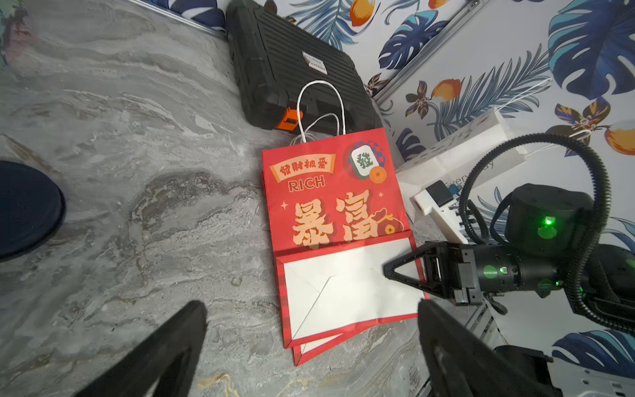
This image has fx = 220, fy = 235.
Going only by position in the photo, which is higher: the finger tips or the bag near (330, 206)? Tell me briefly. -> The bag near (330, 206) is higher in the photo.
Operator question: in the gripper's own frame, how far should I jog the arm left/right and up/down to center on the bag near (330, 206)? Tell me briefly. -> Go 0.027 m right and 0.091 m down.
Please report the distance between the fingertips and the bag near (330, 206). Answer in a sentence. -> The gap between the jaw tips and the bag near (330, 206) is about 0.250 m.
